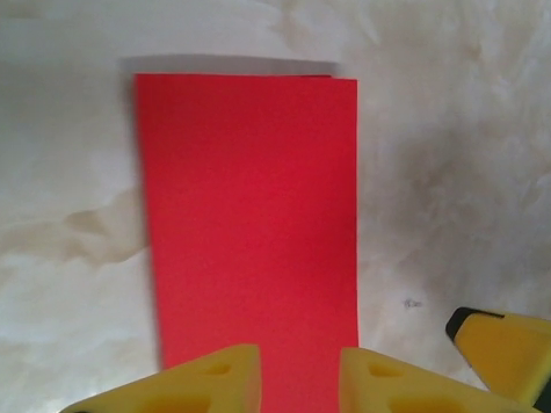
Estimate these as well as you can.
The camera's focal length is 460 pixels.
> How far forward of the tool tip is the sheet at (248, 221), along the tool axis?
1: 51mm 2: 26mm 3: 100mm
3
> On which side, left or right, of the fingers is the sheet at (248, 221)?
1: left 2: right
1
